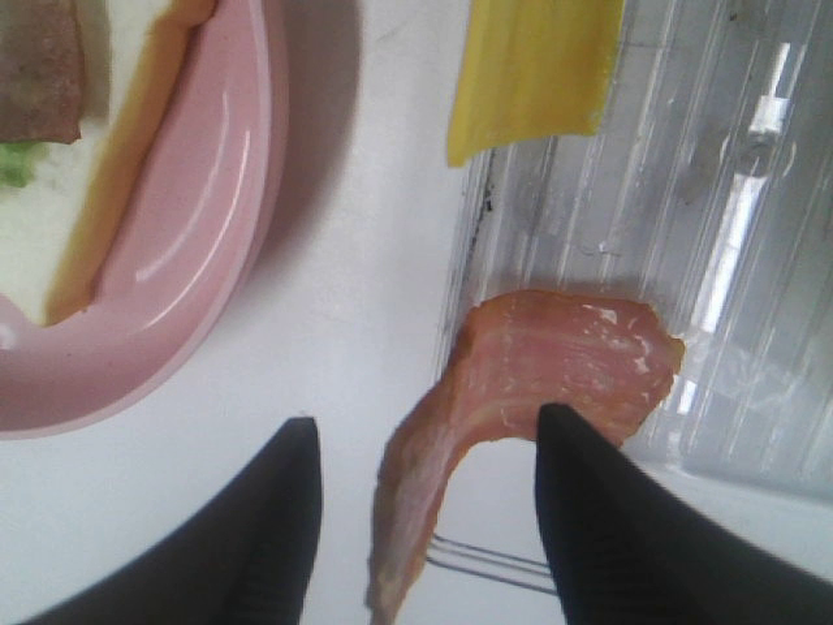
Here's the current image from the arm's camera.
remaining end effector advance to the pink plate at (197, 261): 8.1 centimetres
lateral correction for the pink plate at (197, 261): left
